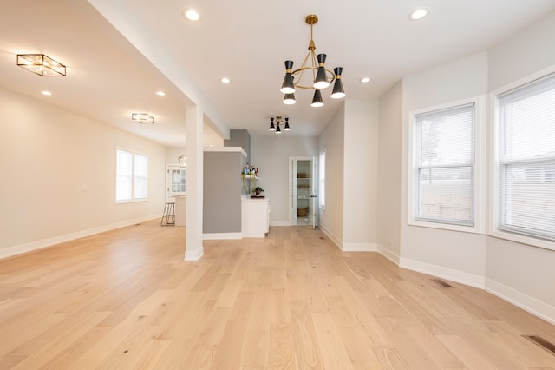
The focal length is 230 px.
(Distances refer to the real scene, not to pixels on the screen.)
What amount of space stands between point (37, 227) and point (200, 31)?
16.7 ft

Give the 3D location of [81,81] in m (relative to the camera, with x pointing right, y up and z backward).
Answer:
(-3.19, 1.68, -3.80)

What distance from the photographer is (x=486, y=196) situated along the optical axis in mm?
2885

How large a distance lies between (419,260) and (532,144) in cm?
192

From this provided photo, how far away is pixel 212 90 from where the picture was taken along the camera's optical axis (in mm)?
4141

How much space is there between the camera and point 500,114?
277 cm

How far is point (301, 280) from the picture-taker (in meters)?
3.10

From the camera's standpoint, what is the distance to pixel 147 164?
336 inches

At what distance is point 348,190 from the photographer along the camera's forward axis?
15.0ft

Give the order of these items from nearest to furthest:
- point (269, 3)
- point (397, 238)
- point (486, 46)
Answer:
point (269, 3)
point (486, 46)
point (397, 238)

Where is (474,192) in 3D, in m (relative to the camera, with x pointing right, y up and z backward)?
(2.50, -0.09, -2.97)

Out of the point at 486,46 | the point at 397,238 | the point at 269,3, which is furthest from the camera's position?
the point at 397,238

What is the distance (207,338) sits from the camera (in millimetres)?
1884

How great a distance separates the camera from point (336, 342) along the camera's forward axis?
6.01ft

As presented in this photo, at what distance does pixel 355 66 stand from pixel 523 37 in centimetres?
174

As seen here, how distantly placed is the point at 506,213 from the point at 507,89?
55.3 inches

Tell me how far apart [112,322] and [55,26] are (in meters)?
3.09

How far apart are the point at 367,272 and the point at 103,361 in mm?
3083

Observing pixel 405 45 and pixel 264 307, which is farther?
pixel 405 45

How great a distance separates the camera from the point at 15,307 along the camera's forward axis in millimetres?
2344

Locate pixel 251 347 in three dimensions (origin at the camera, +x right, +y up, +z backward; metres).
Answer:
(-0.19, -1.23, -1.77)

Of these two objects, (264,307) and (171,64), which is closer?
(264,307)

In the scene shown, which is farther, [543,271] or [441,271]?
[441,271]
